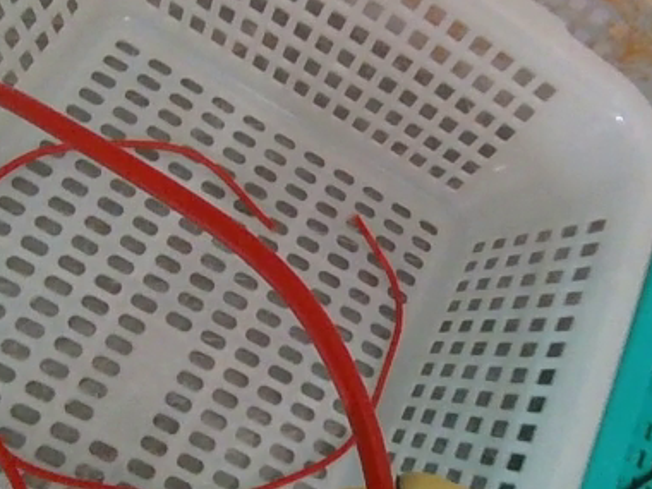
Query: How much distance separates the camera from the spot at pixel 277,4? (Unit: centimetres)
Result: 27.7 cm
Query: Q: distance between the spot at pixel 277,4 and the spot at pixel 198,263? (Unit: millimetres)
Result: 111 mm
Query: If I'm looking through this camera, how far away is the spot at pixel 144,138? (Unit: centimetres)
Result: 29.7 cm
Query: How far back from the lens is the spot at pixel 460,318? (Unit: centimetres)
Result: 28.4 cm
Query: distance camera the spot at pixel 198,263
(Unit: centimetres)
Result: 29.0 cm
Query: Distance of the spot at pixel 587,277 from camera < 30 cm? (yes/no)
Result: yes
